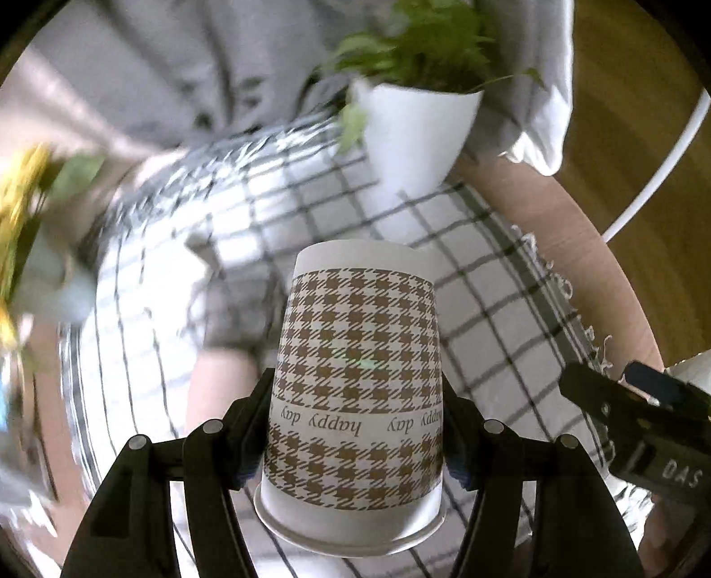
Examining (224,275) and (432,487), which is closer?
(432,487)

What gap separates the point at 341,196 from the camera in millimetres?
337

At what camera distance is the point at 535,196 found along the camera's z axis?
0.347m

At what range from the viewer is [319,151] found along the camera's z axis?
1.227 feet

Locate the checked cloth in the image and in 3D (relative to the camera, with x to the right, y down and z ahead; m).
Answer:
(490,312), at (0.142, 0.023, 0.266)

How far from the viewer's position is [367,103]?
22.9 centimetres

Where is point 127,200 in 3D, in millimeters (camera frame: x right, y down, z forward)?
(-361, -147, 313)

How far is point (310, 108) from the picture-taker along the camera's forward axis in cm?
35.1

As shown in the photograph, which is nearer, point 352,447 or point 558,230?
point 352,447

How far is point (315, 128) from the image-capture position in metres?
0.375

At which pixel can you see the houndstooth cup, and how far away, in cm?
(356, 380), 6.8 cm

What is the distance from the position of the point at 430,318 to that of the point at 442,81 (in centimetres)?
26.6

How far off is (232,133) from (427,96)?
0.961ft

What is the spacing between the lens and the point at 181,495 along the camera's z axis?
0.187 metres

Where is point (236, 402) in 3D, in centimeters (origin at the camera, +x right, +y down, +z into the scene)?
(-4.2, 4.0, 8.5)

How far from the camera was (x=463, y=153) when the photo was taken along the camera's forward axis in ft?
1.208

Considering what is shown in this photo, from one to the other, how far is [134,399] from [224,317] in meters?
0.164

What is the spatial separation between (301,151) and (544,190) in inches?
15.37

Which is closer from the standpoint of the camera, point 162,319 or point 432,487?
point 432,487
